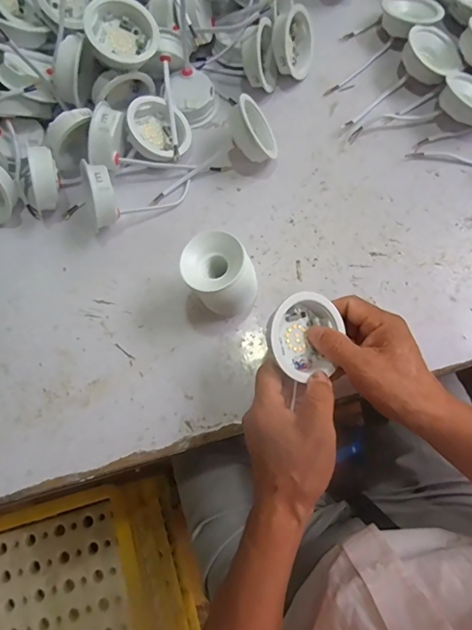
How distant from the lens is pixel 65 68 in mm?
432

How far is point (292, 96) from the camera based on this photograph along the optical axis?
1.673 feet

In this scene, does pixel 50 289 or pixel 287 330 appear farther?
pixel 50 289

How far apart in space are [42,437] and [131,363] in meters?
0.108

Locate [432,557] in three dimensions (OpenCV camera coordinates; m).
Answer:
(0.151, 0.187, 0.331)

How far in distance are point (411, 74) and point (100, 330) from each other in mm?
452

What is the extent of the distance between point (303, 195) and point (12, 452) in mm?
395

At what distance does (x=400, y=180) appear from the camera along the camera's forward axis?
1.546 feet

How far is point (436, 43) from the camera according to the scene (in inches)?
19.37

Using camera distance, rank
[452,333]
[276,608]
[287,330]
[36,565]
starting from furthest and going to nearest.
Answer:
[36,565], [452,333], [287,330], [276,608]

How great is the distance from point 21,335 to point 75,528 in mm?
774

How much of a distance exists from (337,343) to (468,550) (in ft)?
0.623

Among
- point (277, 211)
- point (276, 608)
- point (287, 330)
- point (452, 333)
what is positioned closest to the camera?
point (276, 608)

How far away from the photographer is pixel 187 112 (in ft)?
1.596

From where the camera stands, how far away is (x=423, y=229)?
455mm

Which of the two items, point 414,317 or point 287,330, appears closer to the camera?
point 287,330

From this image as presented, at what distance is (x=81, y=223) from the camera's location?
1.553ft

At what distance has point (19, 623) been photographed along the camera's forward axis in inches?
38.44

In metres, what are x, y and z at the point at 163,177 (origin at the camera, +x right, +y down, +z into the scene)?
(-0.081, -0.154, 0.482)

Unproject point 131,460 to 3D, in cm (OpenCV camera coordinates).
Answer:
(-9.8, 13.7, 40.3)

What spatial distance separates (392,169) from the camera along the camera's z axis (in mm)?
476

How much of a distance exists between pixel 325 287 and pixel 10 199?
1.122ft

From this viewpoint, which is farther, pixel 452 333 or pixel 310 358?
pixel 452 333
